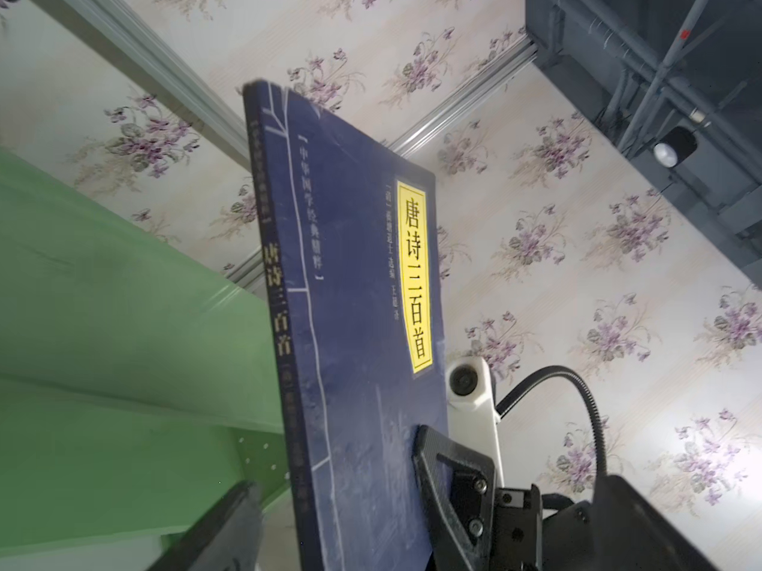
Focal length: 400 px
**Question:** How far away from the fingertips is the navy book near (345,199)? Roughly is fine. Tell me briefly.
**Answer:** approx 0.10 meters

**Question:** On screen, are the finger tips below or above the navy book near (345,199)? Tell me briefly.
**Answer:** The finger tips appear below the navy book near (345,199) in the image.

